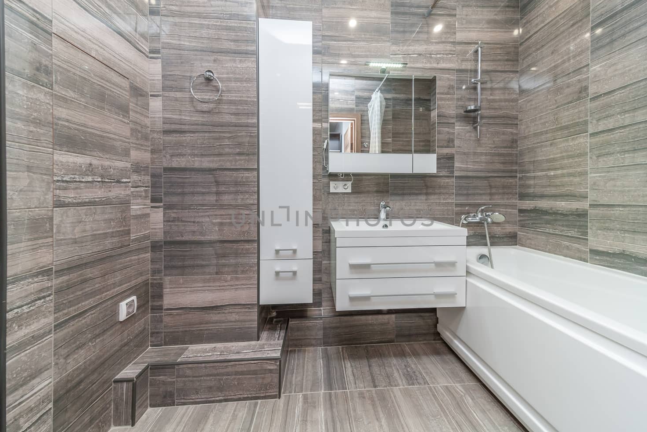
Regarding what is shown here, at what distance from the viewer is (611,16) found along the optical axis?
1488mm

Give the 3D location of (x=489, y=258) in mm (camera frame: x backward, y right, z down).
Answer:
(-1899, 1131, 286)

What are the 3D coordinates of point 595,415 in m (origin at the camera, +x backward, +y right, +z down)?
(-0.89, 0.88, 0.64)

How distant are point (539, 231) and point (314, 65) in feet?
6.53

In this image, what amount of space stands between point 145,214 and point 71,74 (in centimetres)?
69

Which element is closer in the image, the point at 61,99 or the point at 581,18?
the point at 61,99

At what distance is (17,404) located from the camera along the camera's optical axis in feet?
2.84

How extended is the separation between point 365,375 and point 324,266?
28.6 inches

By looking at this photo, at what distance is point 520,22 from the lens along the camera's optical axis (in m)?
2.13

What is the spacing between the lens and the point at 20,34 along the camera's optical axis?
88 centimetres

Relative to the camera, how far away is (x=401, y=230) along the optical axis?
161 cm

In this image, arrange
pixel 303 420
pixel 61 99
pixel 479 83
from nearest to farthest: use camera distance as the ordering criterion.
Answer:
1. pixel 61 99
2. pixel 303 420
3. pixel 479 83

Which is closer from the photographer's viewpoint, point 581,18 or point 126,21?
point 126,21

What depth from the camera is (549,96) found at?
1.87 m

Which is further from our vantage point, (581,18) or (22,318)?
(581,18)

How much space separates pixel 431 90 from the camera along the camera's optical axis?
2.07 meters

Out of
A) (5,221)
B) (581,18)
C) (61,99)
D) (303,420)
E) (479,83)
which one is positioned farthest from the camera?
(479,83)

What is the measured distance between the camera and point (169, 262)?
1.59m

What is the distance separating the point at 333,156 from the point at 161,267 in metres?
1.25

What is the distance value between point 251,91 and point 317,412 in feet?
5.57

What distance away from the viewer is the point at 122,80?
1.36 metres

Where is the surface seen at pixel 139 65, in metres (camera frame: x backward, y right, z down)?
(-1.48, -0.93, -0.77)

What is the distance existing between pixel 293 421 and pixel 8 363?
1058 millimetres
